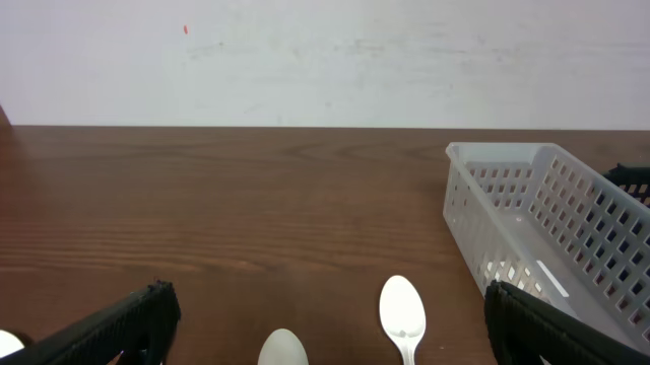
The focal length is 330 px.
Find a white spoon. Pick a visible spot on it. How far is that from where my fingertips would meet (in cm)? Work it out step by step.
Where the fingertips would meet: at (323, 300), depth ≈ 9.5 cm
White spoon: at (402, 317), depth ≈ 26.8 cm
Ahead = object depth - fingertip depth = 26.8 - 9.5 = 17.3 cm
Right of the fingertips ≈ 6.2 cm
Down from the fingertips ≈ 7.6 cm
Distance = √(ahead² + right² + down²) = √(17.3² + 6.2² + 7.6²) = 19.9 cm
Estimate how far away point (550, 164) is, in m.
0.357
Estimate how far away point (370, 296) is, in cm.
29.8
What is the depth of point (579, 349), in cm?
6.0
